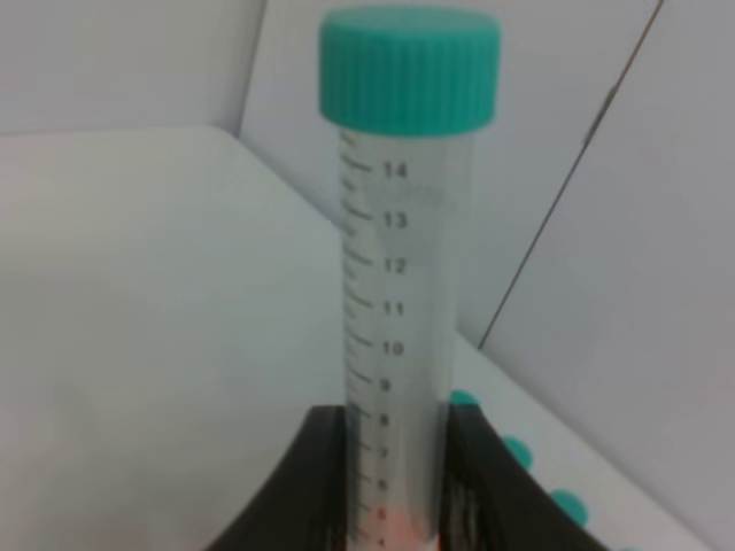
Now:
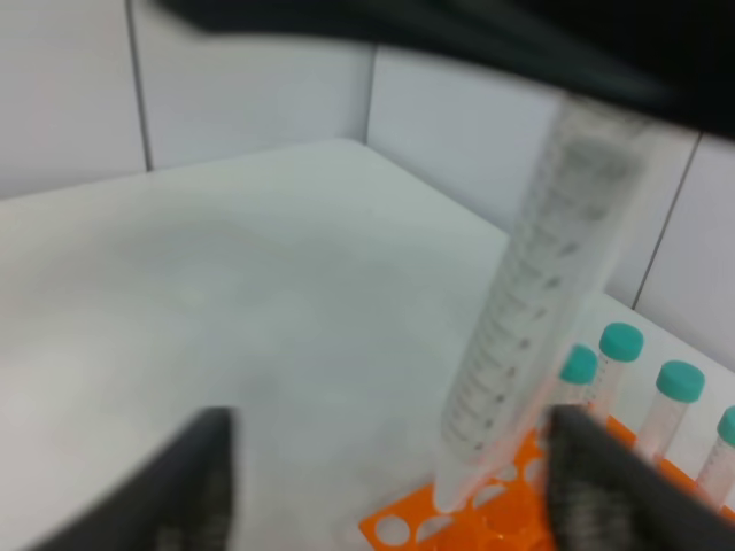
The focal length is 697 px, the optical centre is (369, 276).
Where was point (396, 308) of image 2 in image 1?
[244, 322]
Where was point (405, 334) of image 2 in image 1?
[250, 353]
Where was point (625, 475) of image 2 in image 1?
on the gripper
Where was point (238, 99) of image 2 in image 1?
[93, 64]
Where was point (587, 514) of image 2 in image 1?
on the gripper
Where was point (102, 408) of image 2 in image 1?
out of view
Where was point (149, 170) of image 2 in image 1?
out of view
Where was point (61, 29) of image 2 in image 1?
out of view
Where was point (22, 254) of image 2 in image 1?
out of view
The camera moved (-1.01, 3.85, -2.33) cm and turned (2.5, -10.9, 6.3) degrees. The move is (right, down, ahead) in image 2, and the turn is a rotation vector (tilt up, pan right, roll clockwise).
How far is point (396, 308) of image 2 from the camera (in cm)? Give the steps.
Same point in image 1: (244, 322)
Lens distortion: small
Corrected for the turn = (244, 322) rotated by (-2.5, 10.9, -6.3) degrees = (385, 358)
Disparity in y = 358 - 308 = 50 px
Pixels from centre = 358 - 276 = 82 px
Depth = (focal length * move down - pixels from centre * move ahead) / disparity = (697 * 3.85 - 82 * (-2.33)) / 50 = (2683.45 - (-191.06)) / 50 = 2874.51 / 50 = 57.5 cm
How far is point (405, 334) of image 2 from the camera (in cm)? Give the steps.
Same point in image 1: (250, 353)
Lens distortion: small
Corrected for the turn = (250, 353) rotated by (-2.5, 10.9, -6.3) degrees = (394, 388)
Disparity in y = 388 - 334 = 54 px
Pixels from centre = 388 - 276 = 112 px
Depth = (focal length * move down - pixels from centre * move ahead) / disparity = (697 * 3.85 - 112 * (-2.33)) / 54 = (2683.45 - (-260.96)) / 54 = 2944.41 / 54 = 54.5 cm
